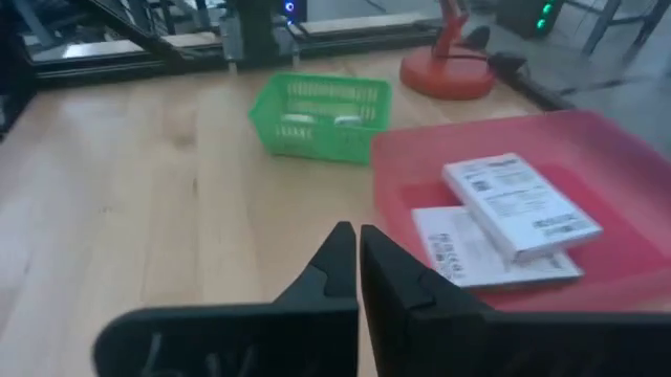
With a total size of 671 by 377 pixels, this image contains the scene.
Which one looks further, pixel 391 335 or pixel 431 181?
pixel 431 181

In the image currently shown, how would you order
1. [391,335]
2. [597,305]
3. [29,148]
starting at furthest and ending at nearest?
[29,148], [597,305], [391,335]

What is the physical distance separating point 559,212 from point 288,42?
0.485 metres

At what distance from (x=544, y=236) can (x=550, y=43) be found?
3.519 metres

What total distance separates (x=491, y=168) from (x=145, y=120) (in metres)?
0.434

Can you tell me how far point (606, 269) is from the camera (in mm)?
291

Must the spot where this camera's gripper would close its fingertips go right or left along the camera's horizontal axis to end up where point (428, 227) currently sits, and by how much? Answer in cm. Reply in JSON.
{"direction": "right", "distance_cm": 7.2}

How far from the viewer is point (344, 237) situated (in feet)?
0.306

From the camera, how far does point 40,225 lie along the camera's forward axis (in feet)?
1.053

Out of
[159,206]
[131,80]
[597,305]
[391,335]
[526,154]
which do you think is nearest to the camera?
[391,335]

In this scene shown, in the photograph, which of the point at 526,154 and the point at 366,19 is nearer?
the point at 526,154

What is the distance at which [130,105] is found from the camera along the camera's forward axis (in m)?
0.488

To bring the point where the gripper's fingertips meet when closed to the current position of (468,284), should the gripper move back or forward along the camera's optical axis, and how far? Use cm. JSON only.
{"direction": "forward", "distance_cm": 15.2}

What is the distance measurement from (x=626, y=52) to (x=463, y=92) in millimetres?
3452

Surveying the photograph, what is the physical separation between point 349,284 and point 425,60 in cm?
54.6

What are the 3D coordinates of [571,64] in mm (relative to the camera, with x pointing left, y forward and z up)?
(-1912, 2720, 999)

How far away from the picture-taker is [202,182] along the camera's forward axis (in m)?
0.368

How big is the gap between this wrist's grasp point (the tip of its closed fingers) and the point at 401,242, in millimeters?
179

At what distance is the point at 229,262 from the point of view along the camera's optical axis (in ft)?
0.964

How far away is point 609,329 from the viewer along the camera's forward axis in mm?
37

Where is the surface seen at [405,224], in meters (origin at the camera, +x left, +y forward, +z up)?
(-0.053, 0.257, -0.027)

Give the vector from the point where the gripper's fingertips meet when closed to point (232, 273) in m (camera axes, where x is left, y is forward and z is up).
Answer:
(0.097, 0.177, -0.054)

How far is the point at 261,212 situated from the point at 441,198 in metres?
0.183

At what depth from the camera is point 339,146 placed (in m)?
0.375

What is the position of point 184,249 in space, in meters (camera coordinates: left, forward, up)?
(0.135, 0.304, -0.055)

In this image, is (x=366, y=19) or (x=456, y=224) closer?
(x=456, y=224)

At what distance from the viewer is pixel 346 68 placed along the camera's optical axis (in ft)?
1.904
